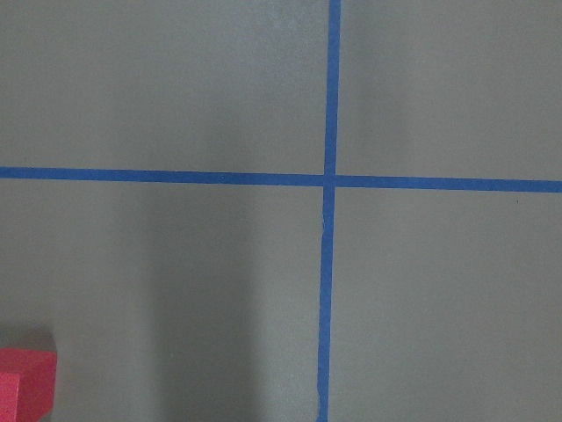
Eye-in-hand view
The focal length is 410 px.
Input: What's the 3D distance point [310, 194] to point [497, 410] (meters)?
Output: Looks like 0.251 m.
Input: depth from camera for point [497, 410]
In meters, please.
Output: 0.354 m from the camera.
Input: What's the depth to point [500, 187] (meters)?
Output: Close to 0.353 m.
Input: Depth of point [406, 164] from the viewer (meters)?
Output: It's about 0.354 m away.
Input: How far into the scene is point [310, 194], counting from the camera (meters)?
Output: Maybe 0.356 m.
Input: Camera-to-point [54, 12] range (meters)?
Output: Approximately 0.358 m.
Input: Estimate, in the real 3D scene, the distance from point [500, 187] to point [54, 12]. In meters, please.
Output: I get 0.422 m.
